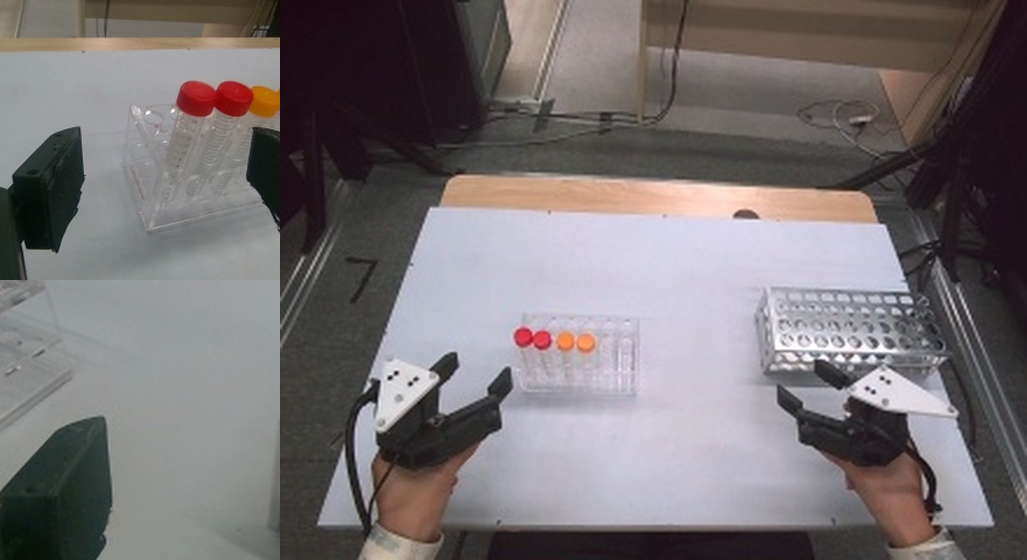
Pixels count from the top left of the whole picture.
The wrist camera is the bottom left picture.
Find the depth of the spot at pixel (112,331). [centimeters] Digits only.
36.1
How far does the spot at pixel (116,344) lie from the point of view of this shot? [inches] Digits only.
13.6
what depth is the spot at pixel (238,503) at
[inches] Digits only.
8.5
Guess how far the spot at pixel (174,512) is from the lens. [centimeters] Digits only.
21.7
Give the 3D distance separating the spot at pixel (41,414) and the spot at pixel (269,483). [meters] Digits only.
0.158
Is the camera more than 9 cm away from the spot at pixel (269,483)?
yes
